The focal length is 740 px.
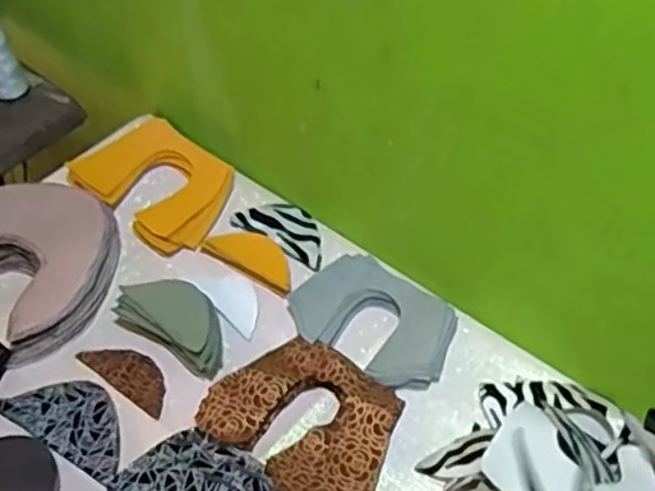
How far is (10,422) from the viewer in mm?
665

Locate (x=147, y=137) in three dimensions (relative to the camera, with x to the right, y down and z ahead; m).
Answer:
(-0.203, -0.115, 0.877)

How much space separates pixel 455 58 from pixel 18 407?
49.0 centimetres

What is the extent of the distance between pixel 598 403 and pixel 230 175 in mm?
463

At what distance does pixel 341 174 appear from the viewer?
2.577ft

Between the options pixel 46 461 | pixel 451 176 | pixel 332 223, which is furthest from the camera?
pixel 332 223

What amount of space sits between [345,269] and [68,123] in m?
0.436

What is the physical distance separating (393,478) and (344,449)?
0.052 m

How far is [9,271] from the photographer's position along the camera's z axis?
2.514ft

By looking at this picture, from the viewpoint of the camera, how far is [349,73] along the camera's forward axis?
0.699 meters

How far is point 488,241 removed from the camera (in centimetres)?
71.5

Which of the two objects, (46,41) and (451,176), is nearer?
(451,176)

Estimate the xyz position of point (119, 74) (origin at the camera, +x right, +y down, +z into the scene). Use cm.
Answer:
(-25.5, -20.0, 96.7)

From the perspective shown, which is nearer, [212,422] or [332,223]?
[212,422]

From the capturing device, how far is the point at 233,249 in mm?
806

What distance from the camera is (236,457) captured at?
63.2 cm

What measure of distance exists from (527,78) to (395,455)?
1.090ft

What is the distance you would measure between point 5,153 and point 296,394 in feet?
1.592

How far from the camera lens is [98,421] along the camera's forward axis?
662 mm

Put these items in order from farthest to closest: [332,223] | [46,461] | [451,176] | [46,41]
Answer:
1. [46,41]
2. [332,223]
3. [451,176]
4. [46,461]

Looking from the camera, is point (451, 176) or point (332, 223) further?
point (332, 223)

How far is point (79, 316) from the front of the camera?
73.2 centimetres

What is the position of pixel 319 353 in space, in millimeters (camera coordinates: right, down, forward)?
(-7, 106, 693)
